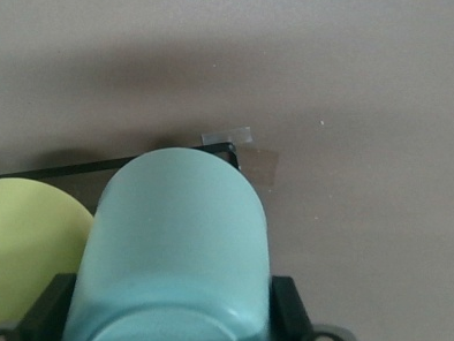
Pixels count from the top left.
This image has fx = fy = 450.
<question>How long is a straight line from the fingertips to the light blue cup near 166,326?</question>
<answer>Around 4.8 cm</answer>
